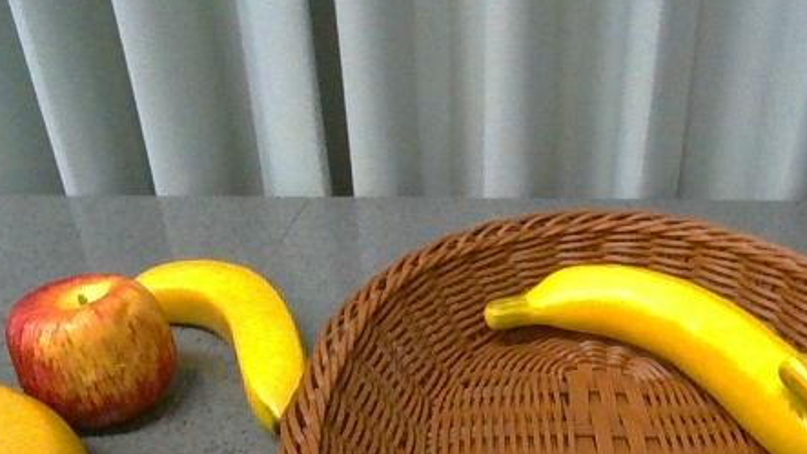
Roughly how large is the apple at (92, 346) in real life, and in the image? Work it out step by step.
Physical size ≈ 7.4 cm
Edge pixels: (69, 278), (118, 423)
Size in the image = √((118 - 69)² + (423 - 278)²) = 153 px
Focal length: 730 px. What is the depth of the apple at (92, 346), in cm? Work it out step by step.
Distance from the camera = focal length × physical size / size in the image = 730 × 7.4 / 153 = 35.3 cm
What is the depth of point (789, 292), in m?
0.36
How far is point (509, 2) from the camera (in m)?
0.56
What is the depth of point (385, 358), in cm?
33.1
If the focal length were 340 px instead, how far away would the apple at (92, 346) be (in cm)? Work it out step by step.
Distance from the camera = focal length × physical size / size in the image = 340 × 7.4 / 153 = 16.4 cm
